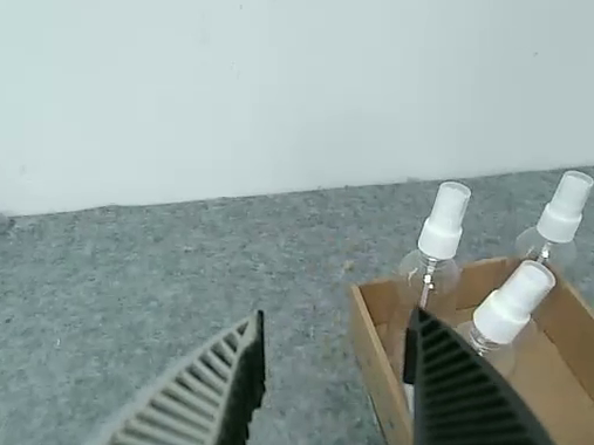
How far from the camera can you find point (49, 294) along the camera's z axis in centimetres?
39.3

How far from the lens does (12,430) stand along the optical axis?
32.1 centimetres

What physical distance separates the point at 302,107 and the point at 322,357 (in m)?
0.21

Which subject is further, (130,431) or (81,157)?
(81,157)

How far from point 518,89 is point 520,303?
289 millimetres

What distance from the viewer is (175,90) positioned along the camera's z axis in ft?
1.39

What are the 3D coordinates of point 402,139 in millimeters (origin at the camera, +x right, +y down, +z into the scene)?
(96, -75, 480)

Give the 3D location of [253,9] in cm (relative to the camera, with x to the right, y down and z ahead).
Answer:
(-3.1, -15.4, 39.0)

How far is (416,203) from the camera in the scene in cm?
45.5

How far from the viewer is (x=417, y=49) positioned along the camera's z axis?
424mm

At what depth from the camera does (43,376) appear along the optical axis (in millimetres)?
346

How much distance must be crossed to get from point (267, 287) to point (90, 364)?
0.13 m

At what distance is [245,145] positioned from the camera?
0.46 m

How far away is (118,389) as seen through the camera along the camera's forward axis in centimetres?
33.7

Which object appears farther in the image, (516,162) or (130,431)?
(516,162)

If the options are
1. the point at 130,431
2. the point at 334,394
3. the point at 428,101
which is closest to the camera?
the point at 130,431

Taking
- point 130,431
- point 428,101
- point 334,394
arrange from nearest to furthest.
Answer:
1. point 130,431
2. point 334,394
3. point 428,101

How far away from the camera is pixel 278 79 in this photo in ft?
1.41

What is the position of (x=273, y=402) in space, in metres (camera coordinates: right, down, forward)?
(-0.015, 0.112, 0.328)

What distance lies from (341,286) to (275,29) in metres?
0.20

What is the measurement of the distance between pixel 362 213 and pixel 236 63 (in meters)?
0.16

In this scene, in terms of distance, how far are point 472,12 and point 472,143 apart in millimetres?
125
